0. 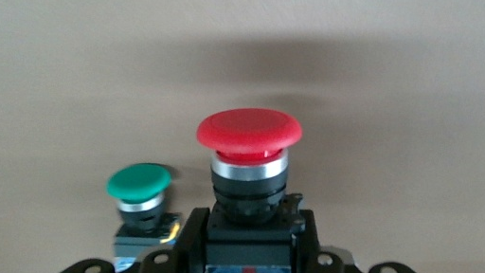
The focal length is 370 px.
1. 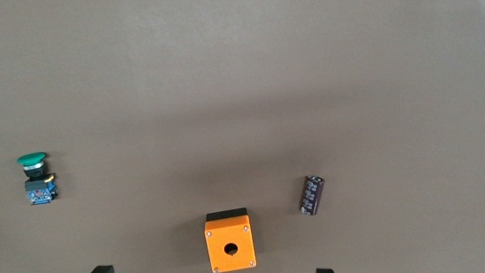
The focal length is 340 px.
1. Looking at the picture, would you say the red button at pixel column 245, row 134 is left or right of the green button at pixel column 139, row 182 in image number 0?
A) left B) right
B
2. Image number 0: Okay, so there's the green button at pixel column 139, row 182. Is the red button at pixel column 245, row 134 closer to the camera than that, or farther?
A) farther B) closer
B
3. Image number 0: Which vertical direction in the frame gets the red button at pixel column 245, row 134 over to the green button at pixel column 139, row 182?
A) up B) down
B
